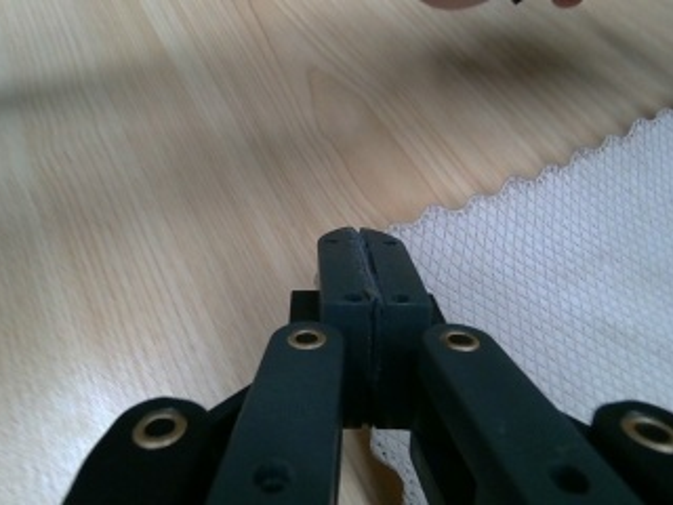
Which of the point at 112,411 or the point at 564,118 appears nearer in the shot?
the point at 112,411

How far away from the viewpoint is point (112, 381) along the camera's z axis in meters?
0.113

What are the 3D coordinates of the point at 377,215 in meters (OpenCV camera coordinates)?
(0.013, -0.012, 0.147)

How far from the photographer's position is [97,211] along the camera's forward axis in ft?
0.445

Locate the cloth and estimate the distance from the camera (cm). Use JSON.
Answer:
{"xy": [613, 240], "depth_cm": 15.3}

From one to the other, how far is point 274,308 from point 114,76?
4.26 inches

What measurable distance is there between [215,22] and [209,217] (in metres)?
0.095

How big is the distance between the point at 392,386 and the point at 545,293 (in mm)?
83

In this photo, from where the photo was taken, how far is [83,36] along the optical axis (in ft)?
0.561

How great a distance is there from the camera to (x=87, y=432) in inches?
4.20

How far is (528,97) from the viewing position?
0.183 meters

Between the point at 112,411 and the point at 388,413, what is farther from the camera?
the point at 112,411

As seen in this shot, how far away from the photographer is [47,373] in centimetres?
11.2

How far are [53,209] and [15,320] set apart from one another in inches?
1.40

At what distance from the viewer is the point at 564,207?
158mm

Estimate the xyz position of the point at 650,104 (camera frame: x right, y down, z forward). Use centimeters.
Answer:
(12.8, -6.0, 18.9)

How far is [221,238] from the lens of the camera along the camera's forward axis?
0.447ft
